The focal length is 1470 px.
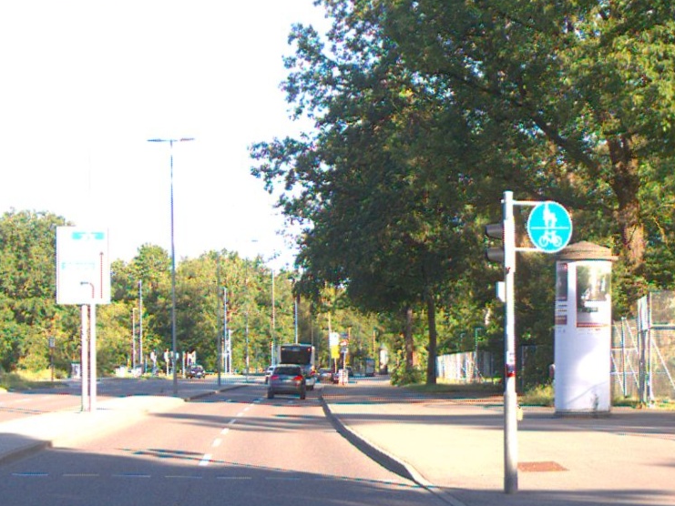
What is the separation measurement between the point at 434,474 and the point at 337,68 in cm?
5497

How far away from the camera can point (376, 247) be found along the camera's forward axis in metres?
67.2

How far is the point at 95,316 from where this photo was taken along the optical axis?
143 feet

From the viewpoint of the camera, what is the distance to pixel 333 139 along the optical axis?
6776 cm

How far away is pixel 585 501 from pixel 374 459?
9424 mm

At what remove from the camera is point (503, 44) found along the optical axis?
52384 millimetres

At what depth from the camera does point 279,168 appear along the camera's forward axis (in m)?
72.0

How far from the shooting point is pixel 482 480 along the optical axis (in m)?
19.7

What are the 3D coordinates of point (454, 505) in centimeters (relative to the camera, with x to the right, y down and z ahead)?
(131, 272, 1649)

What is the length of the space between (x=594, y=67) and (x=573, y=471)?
25.1 m

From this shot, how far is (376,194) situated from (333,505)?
173 ft

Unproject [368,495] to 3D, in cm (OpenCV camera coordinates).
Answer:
(38, 282, 1778)

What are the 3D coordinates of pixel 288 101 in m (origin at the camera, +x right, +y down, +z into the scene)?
(-2.45, -7.11, 73.30)

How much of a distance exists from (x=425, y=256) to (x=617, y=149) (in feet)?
59.2

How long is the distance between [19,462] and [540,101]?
31408 mm

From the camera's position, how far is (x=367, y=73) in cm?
6752

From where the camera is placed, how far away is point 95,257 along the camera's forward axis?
139 feet

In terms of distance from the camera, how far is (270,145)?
74.3m
